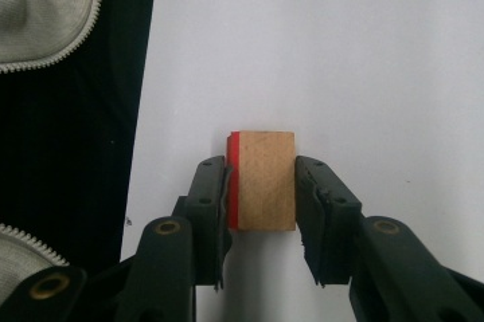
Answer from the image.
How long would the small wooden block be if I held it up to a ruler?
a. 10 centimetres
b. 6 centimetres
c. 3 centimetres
c
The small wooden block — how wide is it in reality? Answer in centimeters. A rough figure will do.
2 centimetres
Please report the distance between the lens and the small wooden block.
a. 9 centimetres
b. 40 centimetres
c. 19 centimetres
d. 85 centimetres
a
